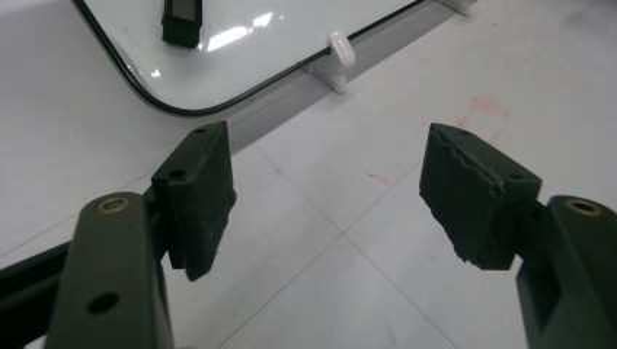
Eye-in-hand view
* **pixel (440, 192) camera range:** 99 mm
* **pixel (141, 252) camera range:** 62 mm
* **pixel (563, 229) camera range:** 66 mm
* **pixel (246, 96) camera range:** 166 mm
* **pixel (510, 313) camera range:** 149 mm
